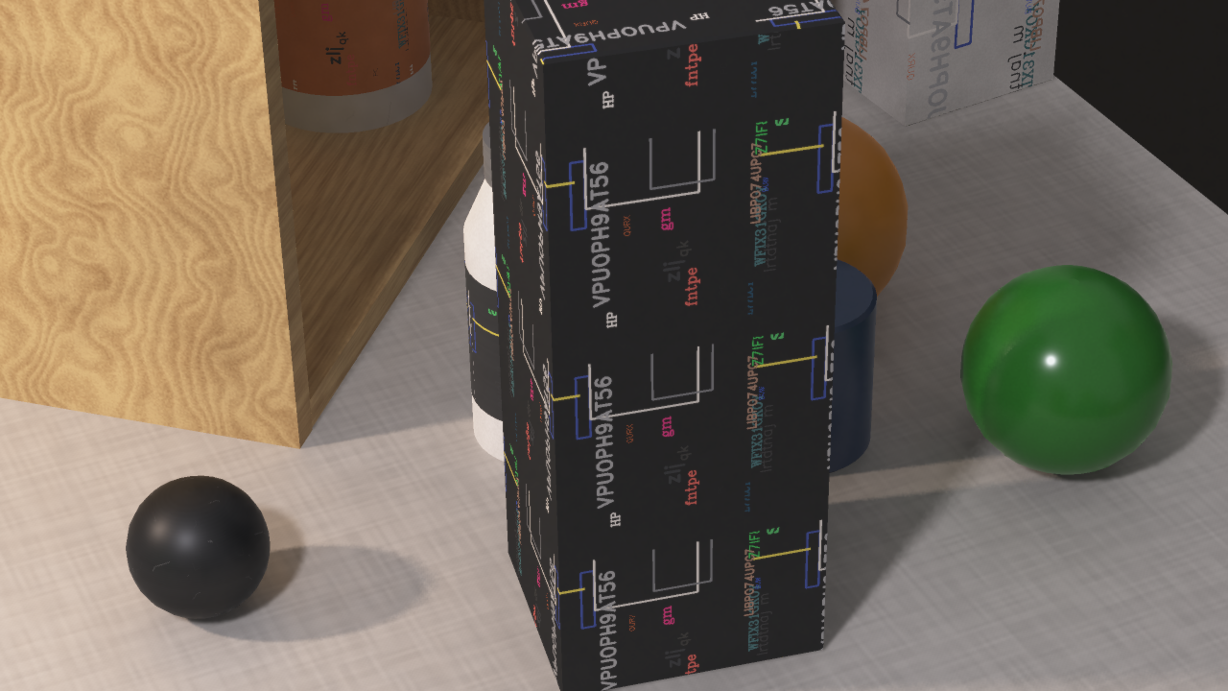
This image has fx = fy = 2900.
The scene depth at the ball at x=198, y=547 is 31.0 in.
Of the pair the point at x=255, y=293 and the point at x=1064, y=24, the one farther out is the point at x=1064, y=24.
The camera sees the point at x=291, y=134 at a depth of 39.9 in.
The ball at x=198, y=547 and the point at x=291, y=134 sit about 10.2 in from each other.
